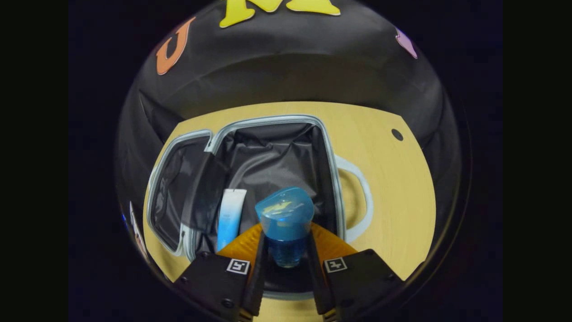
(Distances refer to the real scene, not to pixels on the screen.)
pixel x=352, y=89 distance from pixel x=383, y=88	11.9 cm.
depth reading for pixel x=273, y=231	8.9 cm.
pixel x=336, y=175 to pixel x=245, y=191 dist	16.9 cm.
